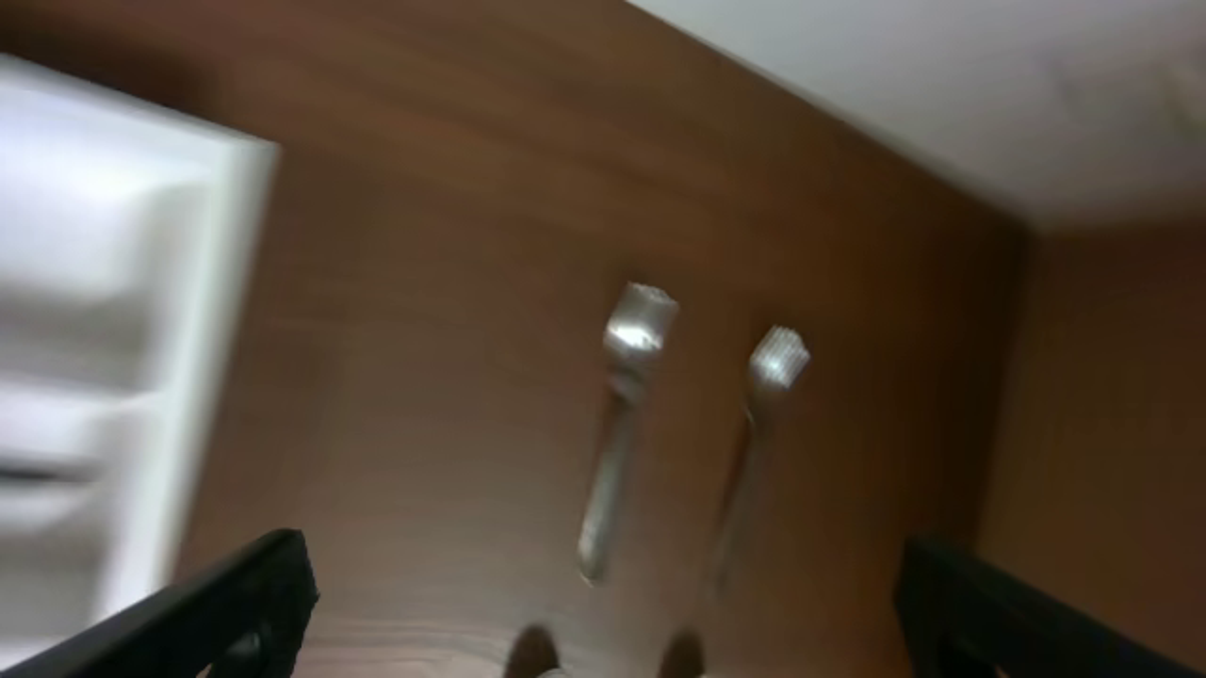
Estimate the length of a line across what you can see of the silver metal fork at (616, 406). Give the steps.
Actual span ≈ 17.3 cm
Endpoints: (578, 546), (650, 286)
Span in the image = √((650 - 578)² + (546 - 286)²) = 270 px
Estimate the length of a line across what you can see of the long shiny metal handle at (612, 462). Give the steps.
Actual span ≈ 11.8 cm
Endpoints: (587, 578), (627, 398)
Span in the image = √((627 - 587)² + (578 - 398)²) = 184 px
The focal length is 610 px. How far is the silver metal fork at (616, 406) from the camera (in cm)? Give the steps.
Depth = focal length · actual span / span in the image = 610 · 17.3 / 270 = 39.1 cm
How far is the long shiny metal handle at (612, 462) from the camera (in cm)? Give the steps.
Depth = focal length · actual span / span in the image = 610 · 11.8 / 184 = 39.1 cm
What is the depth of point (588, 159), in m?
0.380
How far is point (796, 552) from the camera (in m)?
0.466
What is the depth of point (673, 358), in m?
0.412
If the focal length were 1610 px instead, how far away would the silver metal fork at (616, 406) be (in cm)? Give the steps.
Depth = focal length · actual span / span in the image = 1610 · 17.3 / 270 = 103.2 cm
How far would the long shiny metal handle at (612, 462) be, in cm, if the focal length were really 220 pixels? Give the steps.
Depth = focal length · actual span / span in the image = 220 · 11.8 / 184 = 14.1 cm
